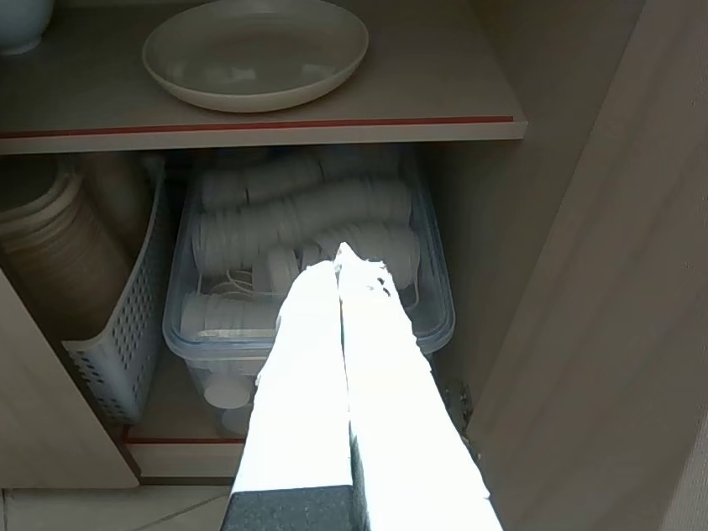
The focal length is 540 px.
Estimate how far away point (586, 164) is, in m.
0.332
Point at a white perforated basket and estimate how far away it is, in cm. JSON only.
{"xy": [113, 358], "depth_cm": 62.3}
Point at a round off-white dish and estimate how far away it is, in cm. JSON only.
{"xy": [244, 55], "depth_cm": 51.3}
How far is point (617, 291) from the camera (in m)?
0.309
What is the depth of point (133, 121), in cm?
44.8
